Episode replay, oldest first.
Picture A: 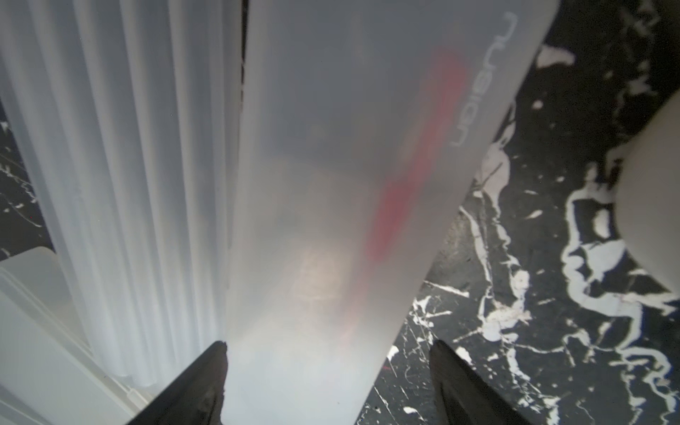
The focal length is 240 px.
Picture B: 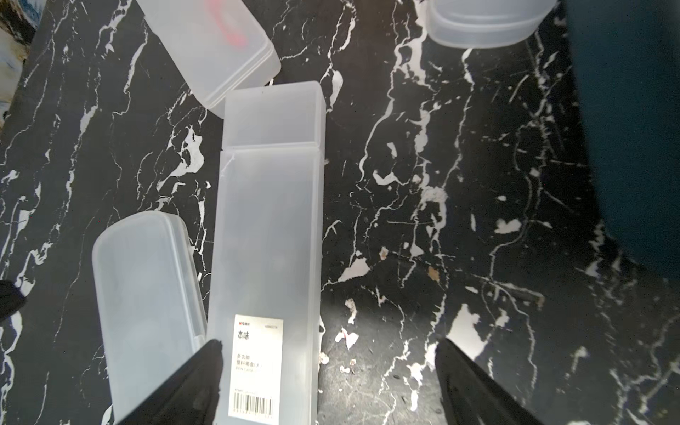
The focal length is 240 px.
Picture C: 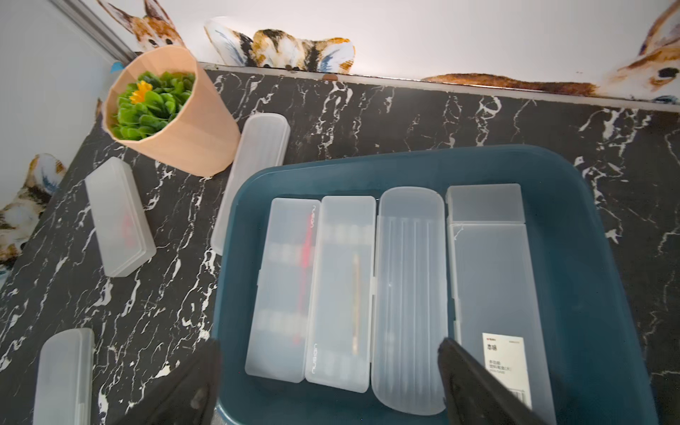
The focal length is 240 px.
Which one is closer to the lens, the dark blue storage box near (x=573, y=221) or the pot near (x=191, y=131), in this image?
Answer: dark blue storage box
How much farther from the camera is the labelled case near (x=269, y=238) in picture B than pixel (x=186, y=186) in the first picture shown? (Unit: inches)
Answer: 1.9
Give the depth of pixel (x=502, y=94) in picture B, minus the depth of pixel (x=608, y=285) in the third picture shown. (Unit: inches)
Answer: -1.0
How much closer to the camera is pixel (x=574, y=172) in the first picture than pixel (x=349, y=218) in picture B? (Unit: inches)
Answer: 3.1
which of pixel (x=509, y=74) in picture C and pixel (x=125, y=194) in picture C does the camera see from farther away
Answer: pixel (x=125, y=194) in picture C
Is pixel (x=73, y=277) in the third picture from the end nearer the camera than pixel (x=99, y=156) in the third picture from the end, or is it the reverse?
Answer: pixel (x=99, y=156) in the third picture from the end
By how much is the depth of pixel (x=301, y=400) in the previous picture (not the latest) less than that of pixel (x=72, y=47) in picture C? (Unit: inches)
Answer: 13.4
